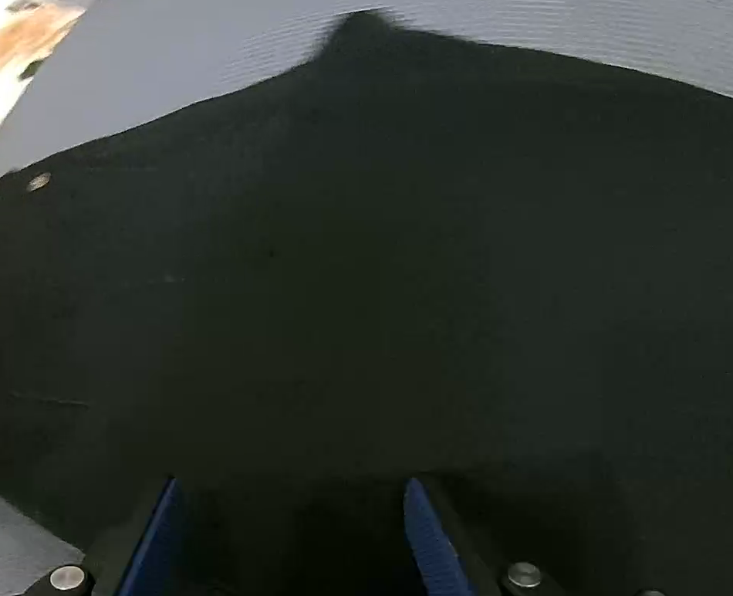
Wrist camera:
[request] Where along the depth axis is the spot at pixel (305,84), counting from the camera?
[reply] Depth: 7.8 in.
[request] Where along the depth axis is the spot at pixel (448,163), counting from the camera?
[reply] Depth: 6.4 in.
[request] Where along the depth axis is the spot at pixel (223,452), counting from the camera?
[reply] Depth: 5.5 in.
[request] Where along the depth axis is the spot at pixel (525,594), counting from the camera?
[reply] Depth: 2.7 in.
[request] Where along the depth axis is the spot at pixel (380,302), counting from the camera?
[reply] Depth: 5.9 in.
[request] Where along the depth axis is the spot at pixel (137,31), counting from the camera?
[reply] Depth: 13.5 in.
